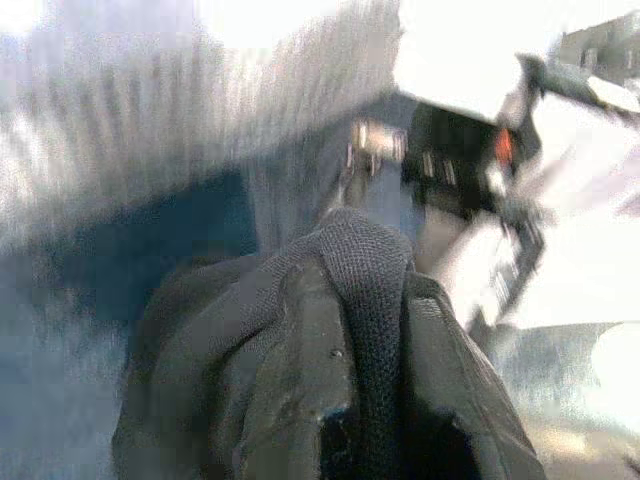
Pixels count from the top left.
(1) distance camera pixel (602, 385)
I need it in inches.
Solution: Approx. 9.4 inches
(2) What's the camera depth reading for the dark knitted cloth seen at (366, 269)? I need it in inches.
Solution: Approx. 2.8 inches
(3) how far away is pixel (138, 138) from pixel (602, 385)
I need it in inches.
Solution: Approx. 10.9 inches
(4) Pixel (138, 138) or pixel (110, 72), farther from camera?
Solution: Pixel (138, 138)
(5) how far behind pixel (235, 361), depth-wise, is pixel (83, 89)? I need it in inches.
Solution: Approx. 1.0 inches
